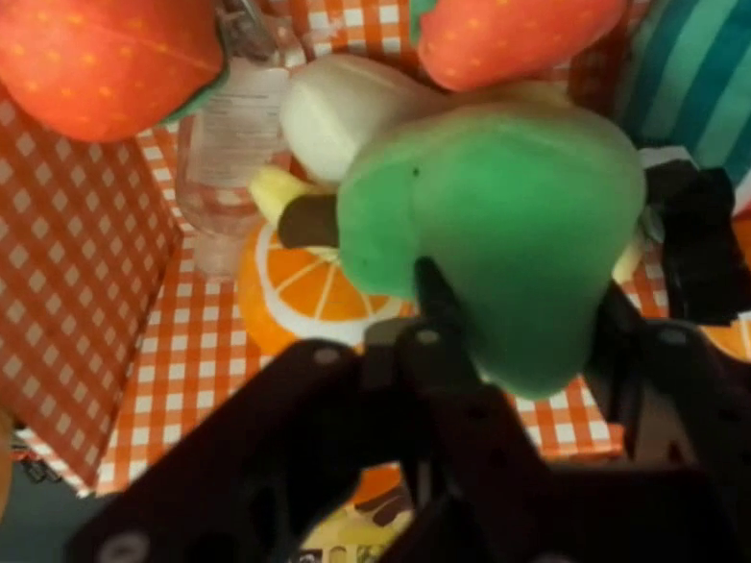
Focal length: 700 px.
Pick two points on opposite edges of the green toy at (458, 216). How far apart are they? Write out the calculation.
Physical span ≈ 7.0 cm
Edges: (345, 173), (612, 276)
Span in the image = √((612 − 345)² + (276 − 173)²) = 286 px
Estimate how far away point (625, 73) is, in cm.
20.2
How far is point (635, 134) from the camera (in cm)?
20.0
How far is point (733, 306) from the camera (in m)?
0.188
